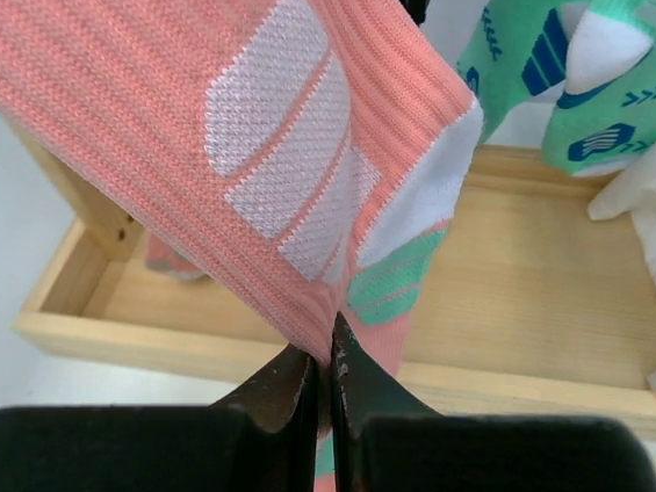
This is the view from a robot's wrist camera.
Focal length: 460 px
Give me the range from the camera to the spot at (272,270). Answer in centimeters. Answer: 9.3 centimeters.
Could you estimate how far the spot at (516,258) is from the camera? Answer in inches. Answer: 15.7 inches.
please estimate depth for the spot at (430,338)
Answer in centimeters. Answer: 35.9 centimeters.
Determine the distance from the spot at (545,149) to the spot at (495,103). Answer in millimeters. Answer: 56 millimeters.
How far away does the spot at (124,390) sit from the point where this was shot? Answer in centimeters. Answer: 34.9 centimeters.
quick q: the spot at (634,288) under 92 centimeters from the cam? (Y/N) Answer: Y.
